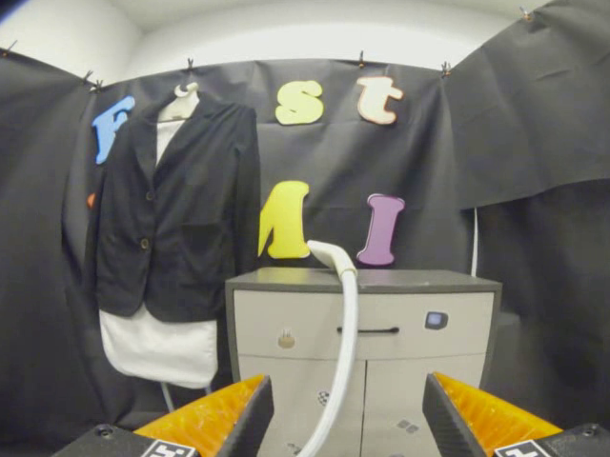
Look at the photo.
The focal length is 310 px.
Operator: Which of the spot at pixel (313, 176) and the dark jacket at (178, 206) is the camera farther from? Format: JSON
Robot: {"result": "spot at pixel (313, 176)"}
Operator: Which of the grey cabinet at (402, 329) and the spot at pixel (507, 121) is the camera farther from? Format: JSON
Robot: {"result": "spot at pixel (507, 121)"}
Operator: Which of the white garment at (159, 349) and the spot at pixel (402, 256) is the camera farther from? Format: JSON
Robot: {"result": "spot at pixel (402, 256)"}
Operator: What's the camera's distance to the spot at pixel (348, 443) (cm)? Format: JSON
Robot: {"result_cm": 52.2}
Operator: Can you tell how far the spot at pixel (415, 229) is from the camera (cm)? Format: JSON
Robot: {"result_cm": 113.8}
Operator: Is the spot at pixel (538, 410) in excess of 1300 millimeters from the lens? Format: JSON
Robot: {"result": false}
